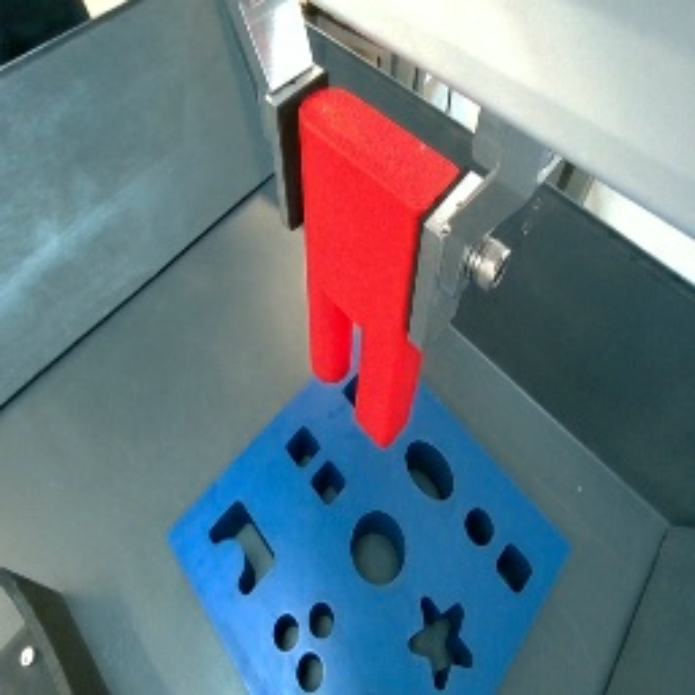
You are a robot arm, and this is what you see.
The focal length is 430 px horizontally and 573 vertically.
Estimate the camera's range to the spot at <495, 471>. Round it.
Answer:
36 cm
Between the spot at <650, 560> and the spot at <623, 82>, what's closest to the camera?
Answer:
the spot at <623, 82>
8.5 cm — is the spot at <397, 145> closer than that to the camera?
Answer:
no
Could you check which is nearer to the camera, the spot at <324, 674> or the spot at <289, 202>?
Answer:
the spot at <289, 202>
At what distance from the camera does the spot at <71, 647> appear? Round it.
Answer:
32 cm
